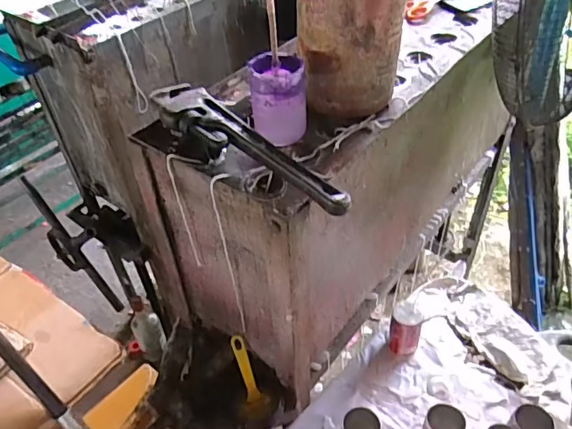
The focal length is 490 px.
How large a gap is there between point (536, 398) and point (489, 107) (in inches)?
21.76

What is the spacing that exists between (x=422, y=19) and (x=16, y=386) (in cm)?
86.1

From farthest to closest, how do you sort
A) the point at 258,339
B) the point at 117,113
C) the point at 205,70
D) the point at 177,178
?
the point at 205,70, the point at 117,113, the point at 258,339, the point at 177,178

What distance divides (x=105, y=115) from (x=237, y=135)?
580mm

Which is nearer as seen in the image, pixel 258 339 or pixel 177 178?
pixel 177 178

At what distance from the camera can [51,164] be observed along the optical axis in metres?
2.191

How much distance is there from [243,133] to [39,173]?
1.918m

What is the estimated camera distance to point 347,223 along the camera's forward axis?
2.059 feet

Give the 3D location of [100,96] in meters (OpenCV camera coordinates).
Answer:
(-0.380, -0.242, 1.002)

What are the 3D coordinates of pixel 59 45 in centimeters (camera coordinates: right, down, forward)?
(-44.9, -33.5, 96.7)

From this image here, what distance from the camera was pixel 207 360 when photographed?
0.758 metres

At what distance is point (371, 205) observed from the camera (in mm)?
665

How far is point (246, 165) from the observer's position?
0.594 metres

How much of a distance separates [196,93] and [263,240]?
0.754 ft

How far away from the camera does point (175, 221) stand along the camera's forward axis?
0.661 metres

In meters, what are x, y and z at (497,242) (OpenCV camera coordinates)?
(0.782, 0.103, 1.810)

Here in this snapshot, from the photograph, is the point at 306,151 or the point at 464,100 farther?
the point at 464,100

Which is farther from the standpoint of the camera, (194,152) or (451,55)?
(451,55)

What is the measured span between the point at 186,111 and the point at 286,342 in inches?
12.50

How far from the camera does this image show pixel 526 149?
4.140 ft

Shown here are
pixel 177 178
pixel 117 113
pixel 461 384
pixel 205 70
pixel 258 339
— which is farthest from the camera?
pixel 205 70

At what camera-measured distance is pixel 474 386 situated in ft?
2.572

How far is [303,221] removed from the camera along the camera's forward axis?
506mm
